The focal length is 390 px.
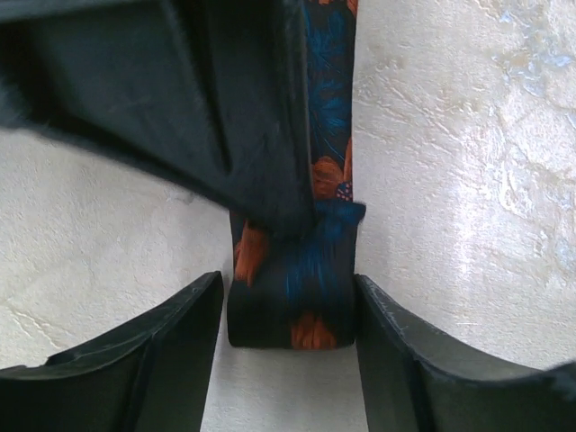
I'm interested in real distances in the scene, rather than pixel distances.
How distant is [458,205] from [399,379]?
3.75 inches

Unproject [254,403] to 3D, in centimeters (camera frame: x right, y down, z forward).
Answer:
(-1.3, 7.5, 15.5)

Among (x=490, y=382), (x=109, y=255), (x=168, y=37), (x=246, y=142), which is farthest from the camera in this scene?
(x=109, y=255)

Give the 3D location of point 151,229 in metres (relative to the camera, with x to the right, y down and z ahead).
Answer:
(-0.056, 0.005, 0.162)

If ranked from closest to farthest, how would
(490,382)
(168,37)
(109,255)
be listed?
1. (490,382)
2. (168,37)
3. (109,255)

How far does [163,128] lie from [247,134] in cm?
1.9

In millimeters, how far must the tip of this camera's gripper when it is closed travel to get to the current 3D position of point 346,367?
42

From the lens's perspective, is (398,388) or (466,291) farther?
(466,291)

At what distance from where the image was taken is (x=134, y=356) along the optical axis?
0.076 metres

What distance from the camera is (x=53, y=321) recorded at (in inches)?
6.46

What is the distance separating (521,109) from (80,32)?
154 millimetres

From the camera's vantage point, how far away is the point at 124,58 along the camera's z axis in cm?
7.8

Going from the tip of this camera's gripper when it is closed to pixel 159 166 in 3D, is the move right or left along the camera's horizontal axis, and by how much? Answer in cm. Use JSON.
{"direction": "left", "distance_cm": 3.1}

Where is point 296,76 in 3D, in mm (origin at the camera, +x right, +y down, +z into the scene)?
(2, -30, 84)

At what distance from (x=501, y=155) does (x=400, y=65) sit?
5.5 cm

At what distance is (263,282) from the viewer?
0.130m

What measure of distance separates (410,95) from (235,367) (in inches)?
5.13

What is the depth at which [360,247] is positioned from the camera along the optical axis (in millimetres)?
154

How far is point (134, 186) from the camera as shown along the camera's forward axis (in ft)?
0.538

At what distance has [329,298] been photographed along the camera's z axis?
0.128 meters

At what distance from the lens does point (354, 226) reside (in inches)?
5.44

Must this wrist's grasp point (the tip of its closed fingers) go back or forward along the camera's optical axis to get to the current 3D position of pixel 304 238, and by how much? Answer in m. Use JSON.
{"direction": "back", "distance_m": 0.018}

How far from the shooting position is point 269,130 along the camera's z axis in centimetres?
9.5

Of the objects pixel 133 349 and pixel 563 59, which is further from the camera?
pixel 563 59

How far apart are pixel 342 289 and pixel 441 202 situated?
0.188ft

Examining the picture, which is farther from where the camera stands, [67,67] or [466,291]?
[466,291]

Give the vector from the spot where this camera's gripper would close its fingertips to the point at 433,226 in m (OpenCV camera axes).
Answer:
(0.058, -0.021, 0.003)
